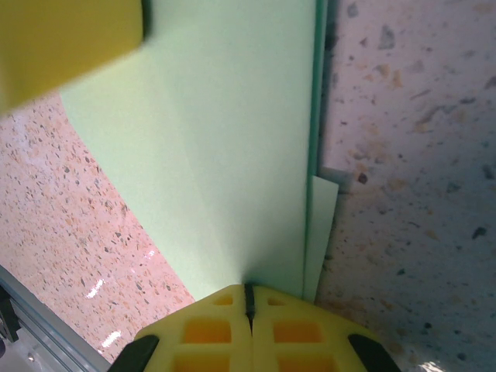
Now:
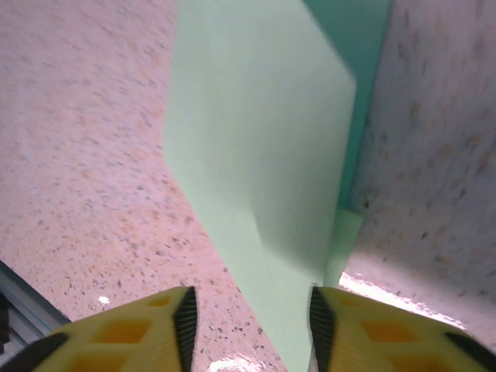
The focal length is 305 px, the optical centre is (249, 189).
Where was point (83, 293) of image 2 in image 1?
[56, 289]
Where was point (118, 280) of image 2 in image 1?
[81, 279]
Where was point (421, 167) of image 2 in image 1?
[472, 94]
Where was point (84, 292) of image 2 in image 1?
[57, 288]
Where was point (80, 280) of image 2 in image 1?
[51, 276]
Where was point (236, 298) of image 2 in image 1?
hidden
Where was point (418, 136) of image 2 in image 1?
[466, 20]
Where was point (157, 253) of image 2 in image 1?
[106, 249]
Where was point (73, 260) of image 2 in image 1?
[37, 254]
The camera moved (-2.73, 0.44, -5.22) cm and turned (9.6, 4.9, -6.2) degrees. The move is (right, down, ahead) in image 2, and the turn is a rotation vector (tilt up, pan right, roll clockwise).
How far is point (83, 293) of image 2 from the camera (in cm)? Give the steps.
In image 1: (56, 289)
Lens distortion: small
With the camera's turn undone = (56, 289) rotated by (-9.6, -4.9, 6.2) degrees = (-13, 332)
Shift in x = -13 - 83 = -96 px
Pixels from centre = -13 - 249 = -262 px
Depth = (focal length * move right - pixels from centre * move ahead) / shift = (305 * (-2.73) - (-262) * (-5.22)) / (-96) = (-832.65 - 1367.64) / (-96) = -2200.29 / (-96) = 22.9 cm
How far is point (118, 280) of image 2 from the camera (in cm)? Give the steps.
In image 1: (81, 279)
Lens distortion: small
With the camera's turn undone = (81, 279) rotated by (-9.6, -4.9, 6.2) degrees = (20, 322)
Shift in x = 20 - 118 = -98 px
Pixels from centre = 20 - 249 = -229 px
Depth = (focal length * move right - pixels from centre * move ahead) / shift = (305 * (-2.73) - (-229) * (-5.22)) / (-98) = (-832.65 - 1195.38) / (-98) = -2028.03 / (-98) = 20.7 cm
